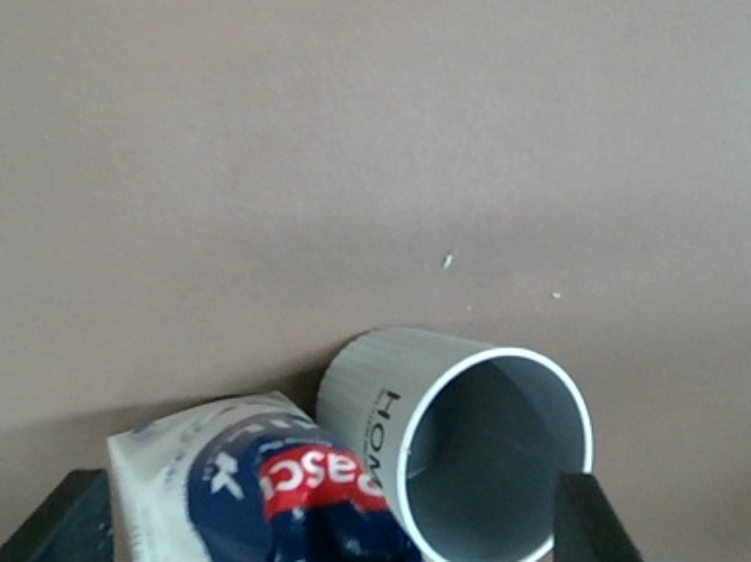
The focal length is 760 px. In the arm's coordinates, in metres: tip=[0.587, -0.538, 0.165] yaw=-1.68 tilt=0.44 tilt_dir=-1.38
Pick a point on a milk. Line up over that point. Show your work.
Milk: pixel (226, 506)
Going straight down, the gripper lands at: (325, 511)
Offset right in the image: about -0.017 m
Offset up in the image: about -0.004 m
Image right, in the arm's axes = (cos(yaw), sin(yaw)) = (cos(-1.68), sin(-1.68)) = (-0.109, -0.994)
Image up, in the arm's axes = (-sin(yaw), cos(yaw)) = (0.994, -0.109)
Move = offset right * image right + offset up * image up = -0.017 * (-0.109, -0.994) + (-0.004) * (0.994, -0.109) = (-0.002, 0.017) m
Goal = tip + move = (0.587, -0.538) + (-0.002, 0.017) = (0.585, -0.521) m
Distance to move = sqrt((-0.002)^2 + 0.017^2) = 0.017 m
Lined up to begin with (within 0.02 m)? 0.017 < 0.02, so yes
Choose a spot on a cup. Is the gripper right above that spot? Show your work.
Cup: pixel (479, 459)
Going straight down, the gripper lands at: (325, 511)
Offset right in the image: about 0.114 m
Offset up in the image: about -0.031 m (measured in the arm's xy plane; from this camera angle, the point appears above the landing spot)
Image right, in the arm's axes = (cos(yaw), sin(yaw)) = (cos(-1.68), sin(-1.68)) = (-0.109, -0.994)
Image up, in the arm's axes = (-sin(yaw), cos(yaw)) = (0.994, -0.109)
Move = offset right * image right + offset up * image up = 0.114 * (-0.109, -0.994) + (-0.031) * (0.994, -0.109) = (-0.043, -0.110) m
Goal = tip + move = (0.587, -0.538) + (-0.043, -0.110) = (0.544, -0.648) m
Distance to move = sqrt((-0.043)^2 + (-0.110)^2) = 0.118 m
Lined up (within 0.02 m)? 0.118 >= 0.02, so no
